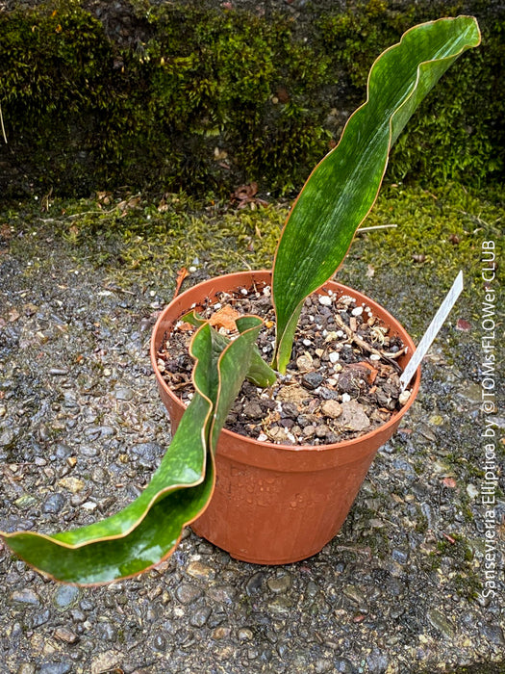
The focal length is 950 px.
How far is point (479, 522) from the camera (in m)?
0.480
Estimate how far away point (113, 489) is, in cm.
47.6
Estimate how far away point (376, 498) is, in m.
0.488
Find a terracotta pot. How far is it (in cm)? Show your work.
Location: (269, 473)
Endpoints: (238, 273), (298, 559)
Size in the image = sqrt((298 - 238)**2 + (559 - 273)**2) = 292 px
True size ~ 12.9 cm
Depth = focal length * true size / size in the image = 950 * 12.9 / 292 = 42.0 cm
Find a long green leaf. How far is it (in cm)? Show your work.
Location: (359, 167)
Endpoints: (275, 366), (442, 19)
Size in the image = sqrt((442 - 275)**2 + (366 - 19)**2) = 385 px
True size ~ 15.1 cm
Depth = focal length * true size / size in the image = 950 * 15.1 / 385 = 37.3 cm
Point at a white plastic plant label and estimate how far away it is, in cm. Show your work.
Location: (432, 330)
Endpoints: (401, 389), (462, 272)
Size in the image = sqrt((462 - 401)**2 + (389 - 272)**2) = 132 px
True size ~ 5.5 cm
Depth = focal length * true size / size in the image = 950 * 5.5 / 132 = 39.6 cm
